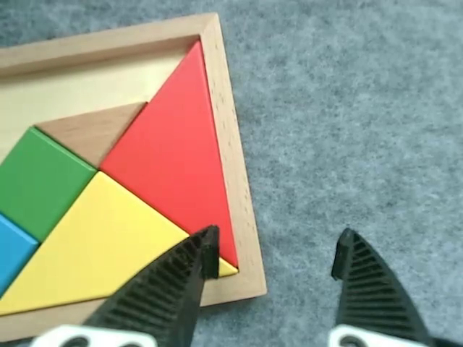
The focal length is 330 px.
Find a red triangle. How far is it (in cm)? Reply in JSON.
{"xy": [164, 159], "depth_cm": 13.4}
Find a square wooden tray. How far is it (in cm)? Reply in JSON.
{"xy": [126, 63], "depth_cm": 14.8}
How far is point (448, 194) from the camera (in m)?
0.14
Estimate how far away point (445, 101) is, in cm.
14.8
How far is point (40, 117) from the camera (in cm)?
14.5
